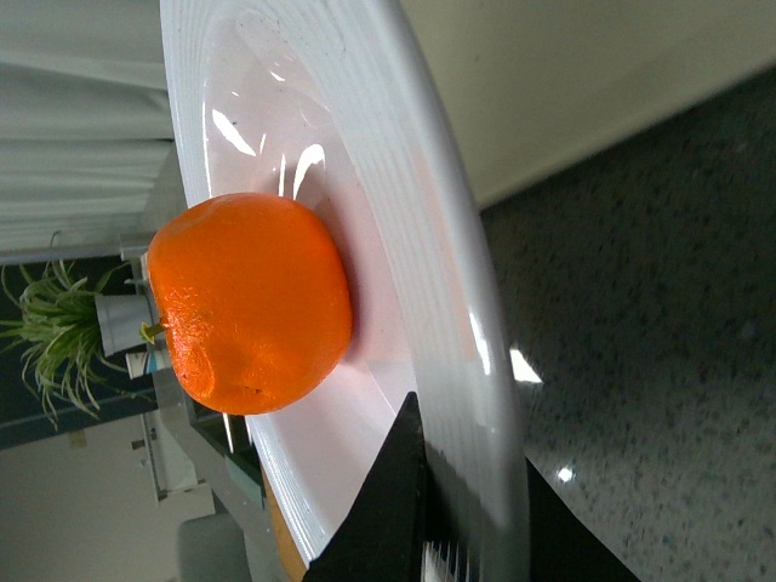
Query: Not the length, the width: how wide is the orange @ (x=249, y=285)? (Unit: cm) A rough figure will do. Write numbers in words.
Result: five centimetres
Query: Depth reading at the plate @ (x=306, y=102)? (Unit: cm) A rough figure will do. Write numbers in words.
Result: fourteen centimetres
